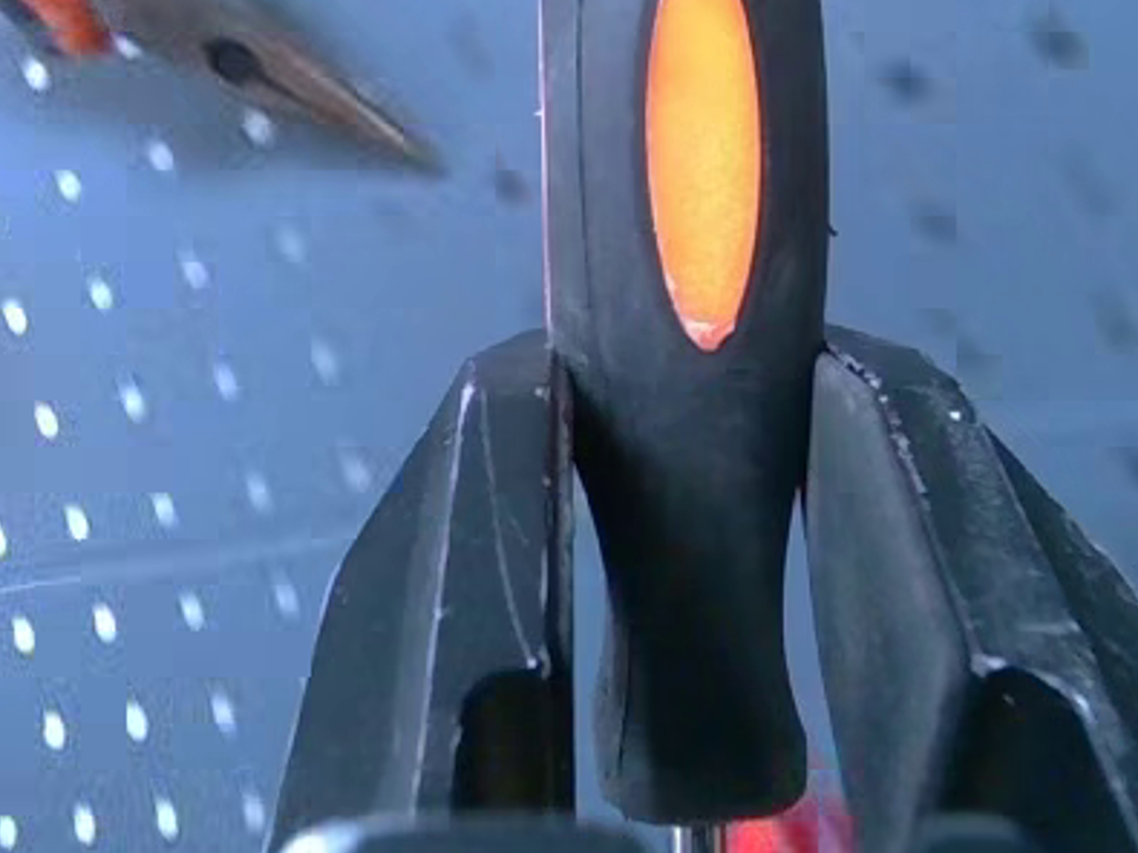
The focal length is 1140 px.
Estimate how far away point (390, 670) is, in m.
0.064
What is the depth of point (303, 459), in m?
0.220
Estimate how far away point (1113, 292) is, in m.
0.178
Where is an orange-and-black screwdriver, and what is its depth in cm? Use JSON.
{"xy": [687, 217], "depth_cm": 8.9}
